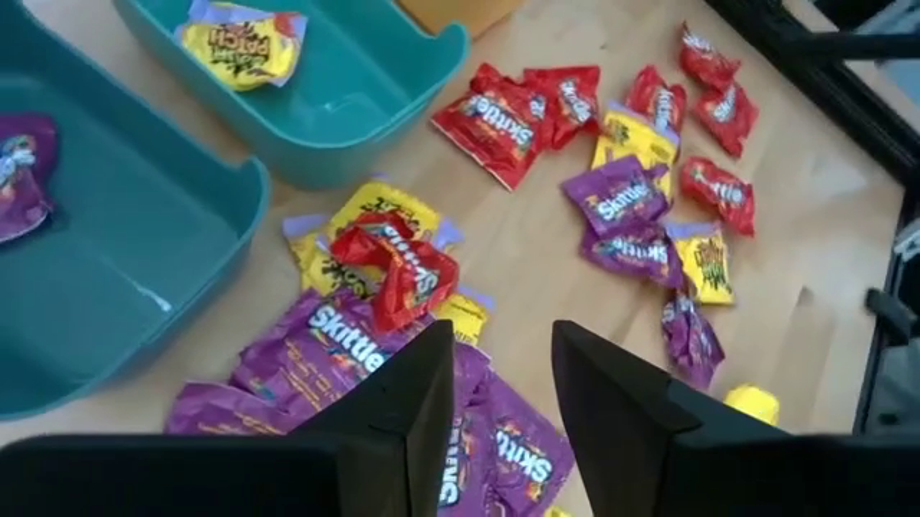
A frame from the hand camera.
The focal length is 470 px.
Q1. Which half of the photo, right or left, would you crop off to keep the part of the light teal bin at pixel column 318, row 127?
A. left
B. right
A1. B. right

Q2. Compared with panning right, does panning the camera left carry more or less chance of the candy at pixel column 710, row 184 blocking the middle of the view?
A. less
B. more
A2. A. less

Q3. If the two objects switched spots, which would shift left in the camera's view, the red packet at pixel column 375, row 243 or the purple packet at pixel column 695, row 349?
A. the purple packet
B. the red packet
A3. A. the purple packet

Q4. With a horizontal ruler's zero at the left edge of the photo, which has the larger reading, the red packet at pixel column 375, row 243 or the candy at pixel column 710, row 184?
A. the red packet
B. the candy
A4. B. the candy

